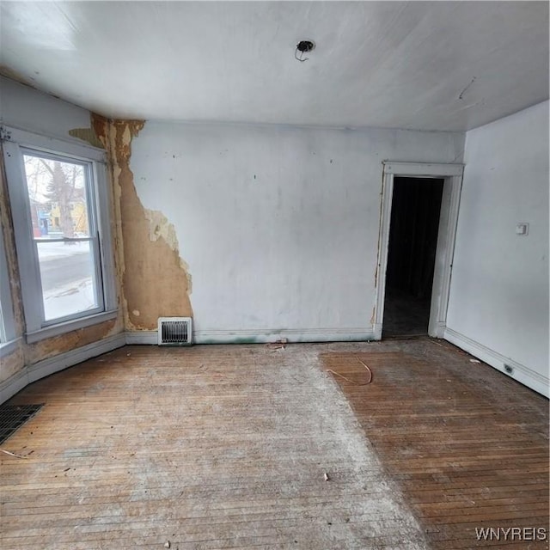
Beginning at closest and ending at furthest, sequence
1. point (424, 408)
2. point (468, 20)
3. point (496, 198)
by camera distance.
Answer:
point (468, 20) < point (424, 408) < point (496, 198)

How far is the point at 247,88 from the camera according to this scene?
2.40m

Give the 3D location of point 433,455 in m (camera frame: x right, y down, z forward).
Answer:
(1.08, 1.23, 1.94)

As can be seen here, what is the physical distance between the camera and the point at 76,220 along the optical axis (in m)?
3.01

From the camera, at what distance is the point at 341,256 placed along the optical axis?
3656mm

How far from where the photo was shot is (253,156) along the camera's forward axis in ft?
11.1

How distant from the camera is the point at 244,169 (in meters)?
3.41

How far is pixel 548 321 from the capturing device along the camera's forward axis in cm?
256

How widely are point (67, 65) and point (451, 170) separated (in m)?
4.01

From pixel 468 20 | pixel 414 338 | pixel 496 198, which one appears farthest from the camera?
pixel 414 338

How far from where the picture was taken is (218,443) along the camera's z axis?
201 cm

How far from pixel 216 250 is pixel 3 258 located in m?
1.92

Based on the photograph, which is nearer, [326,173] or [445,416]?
[445,416]

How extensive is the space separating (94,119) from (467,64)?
345cm

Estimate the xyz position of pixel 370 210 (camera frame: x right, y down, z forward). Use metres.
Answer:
(1.21, -0.82, 3.60)

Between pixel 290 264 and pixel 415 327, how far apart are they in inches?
90.0

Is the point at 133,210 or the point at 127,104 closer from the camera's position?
the point at 127,104

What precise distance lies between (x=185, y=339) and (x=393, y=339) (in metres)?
2.78

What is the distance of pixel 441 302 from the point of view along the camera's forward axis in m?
3.84

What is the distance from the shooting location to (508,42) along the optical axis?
173 centimetres

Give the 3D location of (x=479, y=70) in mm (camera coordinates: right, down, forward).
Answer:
(1476, -1470, 2055)

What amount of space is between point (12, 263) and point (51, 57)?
166 cm

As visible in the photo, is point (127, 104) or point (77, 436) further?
point (127, 104)
